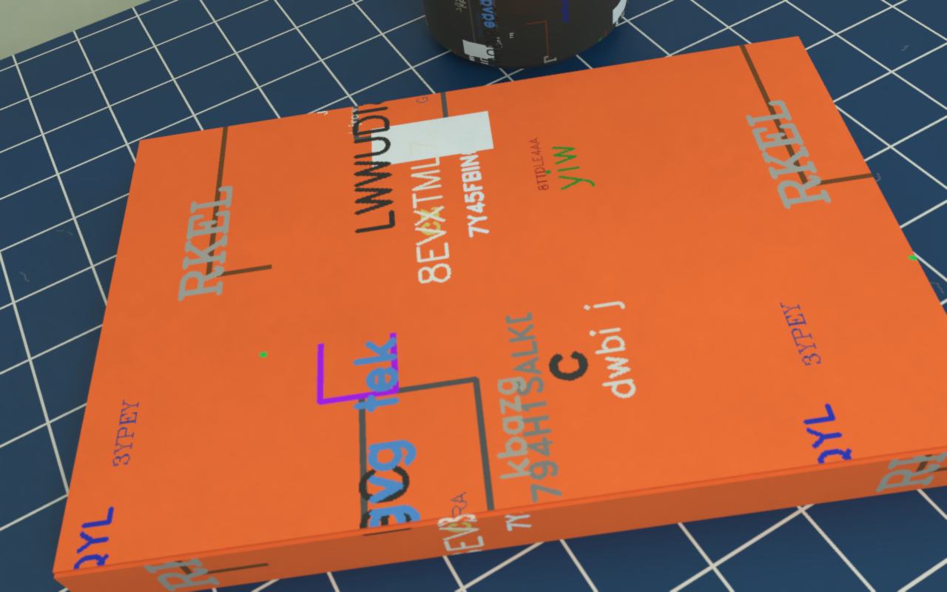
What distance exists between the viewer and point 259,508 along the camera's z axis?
0.210 m

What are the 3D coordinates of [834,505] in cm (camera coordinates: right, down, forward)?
(8.5, 4.9, 21.3)

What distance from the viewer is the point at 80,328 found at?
0.902 ft

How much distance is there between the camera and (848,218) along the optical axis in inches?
9.50

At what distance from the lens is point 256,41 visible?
0.356 m

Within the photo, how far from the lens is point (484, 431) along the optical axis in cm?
21.5

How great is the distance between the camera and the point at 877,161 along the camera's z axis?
278 millimetres

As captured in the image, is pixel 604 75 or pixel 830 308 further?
pixel 604 75

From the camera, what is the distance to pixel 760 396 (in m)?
0.212

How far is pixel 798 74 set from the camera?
0.914ft

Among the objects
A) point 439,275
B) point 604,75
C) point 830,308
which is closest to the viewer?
point 830,308

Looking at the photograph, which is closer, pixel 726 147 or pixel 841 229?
pixel 841 229

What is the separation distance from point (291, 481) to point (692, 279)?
112mm

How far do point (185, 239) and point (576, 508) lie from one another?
140mm

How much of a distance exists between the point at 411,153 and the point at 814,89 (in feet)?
0.404

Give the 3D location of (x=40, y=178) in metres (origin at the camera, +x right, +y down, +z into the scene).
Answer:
(-0.153, -0.041, 0.321)

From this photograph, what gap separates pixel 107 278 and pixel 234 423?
9.2 cm

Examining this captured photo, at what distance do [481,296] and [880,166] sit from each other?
13.3 cm

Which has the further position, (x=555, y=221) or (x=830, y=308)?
(x=555, y=221)

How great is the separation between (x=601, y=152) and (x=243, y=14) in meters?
0.180

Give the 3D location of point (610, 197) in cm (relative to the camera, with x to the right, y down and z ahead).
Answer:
(3.9, -2.8, 25.6)

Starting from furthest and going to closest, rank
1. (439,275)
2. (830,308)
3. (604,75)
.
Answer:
(604,75) → (439,275) → (830,308)

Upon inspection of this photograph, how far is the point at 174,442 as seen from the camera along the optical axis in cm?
22.3
